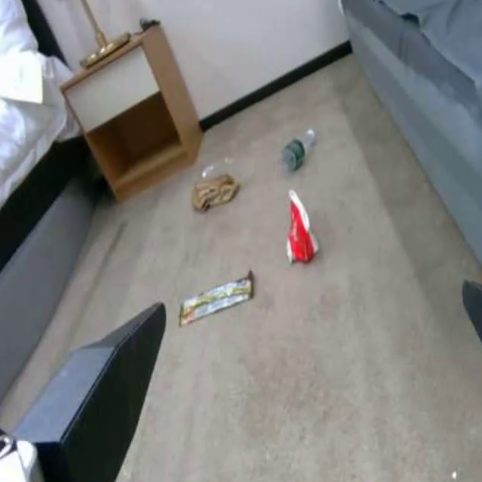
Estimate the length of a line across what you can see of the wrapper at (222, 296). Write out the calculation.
True size ≈ 20.2 cm
Opposite edges: (180, 315), (253, 284)
Apparent size = √((253 - 180)² + (315 - 284)²) = 79 px
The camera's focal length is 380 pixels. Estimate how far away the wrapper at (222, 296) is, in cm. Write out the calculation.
Depth = focal length · true size / apparent size = 380 · 20.2 / 79 = 97.2 cm
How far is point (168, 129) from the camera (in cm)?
185.8
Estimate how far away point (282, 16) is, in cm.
176.1
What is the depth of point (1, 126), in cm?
121.1
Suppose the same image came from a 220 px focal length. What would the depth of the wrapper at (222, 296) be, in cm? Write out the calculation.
Depth = focal length · true size / apparent size = 220 · 20.2 / 79 = 56.3 cm
